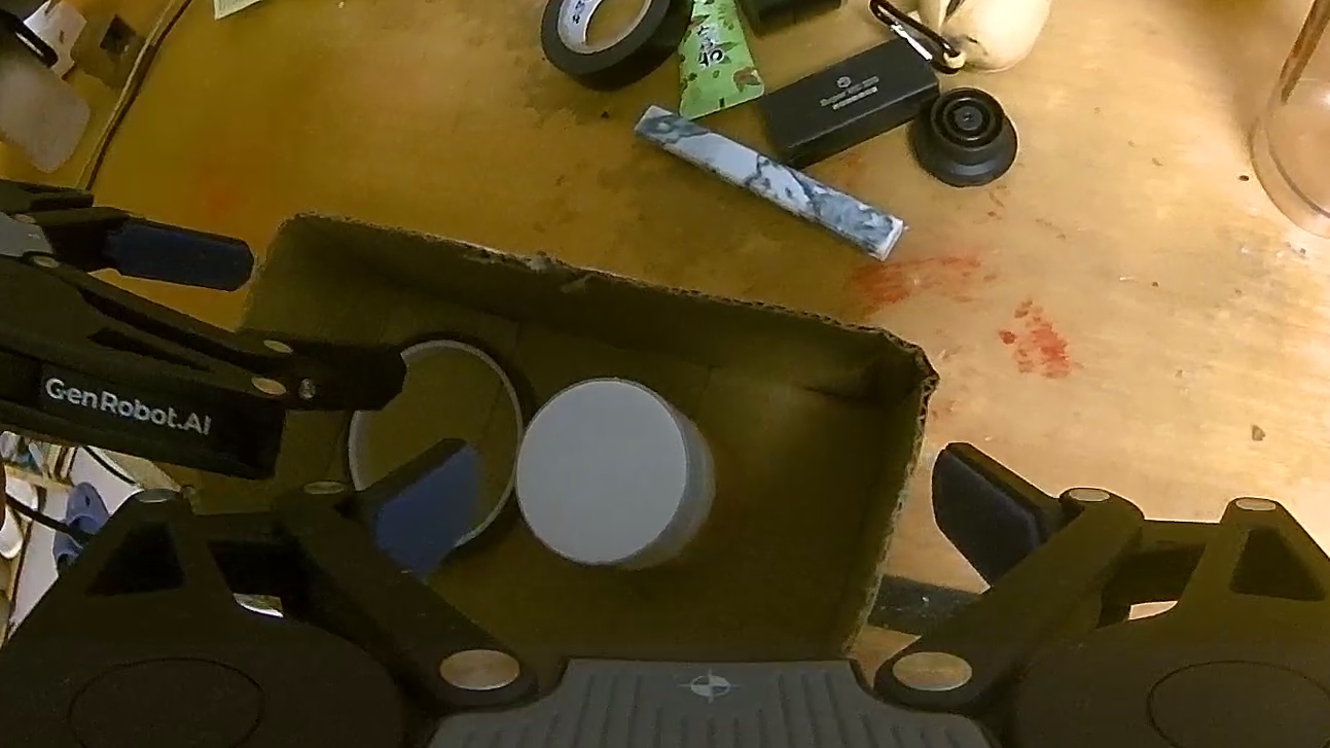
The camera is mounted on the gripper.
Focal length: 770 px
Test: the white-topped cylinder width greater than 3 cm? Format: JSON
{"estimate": true}
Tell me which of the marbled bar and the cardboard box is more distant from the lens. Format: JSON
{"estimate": "marbled bar"}
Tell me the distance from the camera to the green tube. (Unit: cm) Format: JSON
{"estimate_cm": 31.4}
